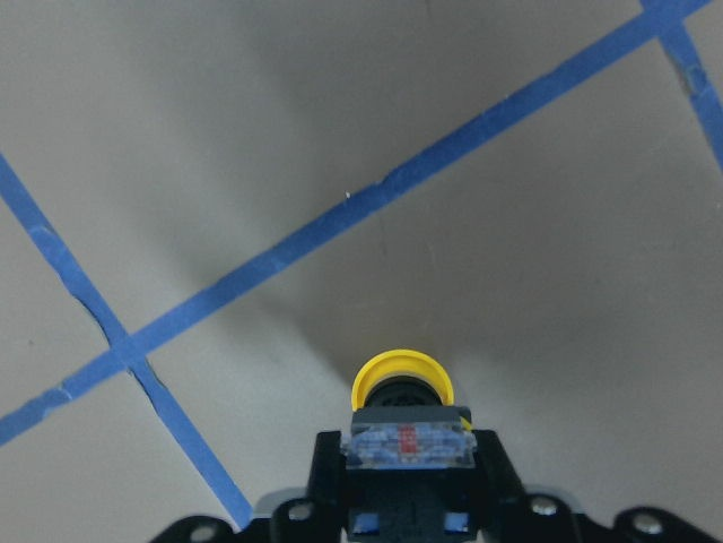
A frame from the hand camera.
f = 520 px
> What's the length of the vector from the yellow button located at (401,380) to pixel (31,169)? Roughly is fine. Write numbers in words.
Sixteen centimetres
> distance camera pixel (31,169)
Roughly is fine. Write numbers in words.
Twenty centimetres
> From the camera, how far is the yellow button located at (401,380)? Roughly is fine. Write numbers in words.
Eighteen centimetres
> Looking at this photo, what's the depth of pixel (578,62)? Roughly is fine. Write numbers in words.
Twenty centimetres
> Camera distance of pixel (641,416)? Roughly is fine. Write numbers in words.
Twenty-two centimetres
> What is the Euclidean distance between pixel (641,416) and pixel (177,437)? Roughly is fine. Write numbers in words.
Nineteen centimetres
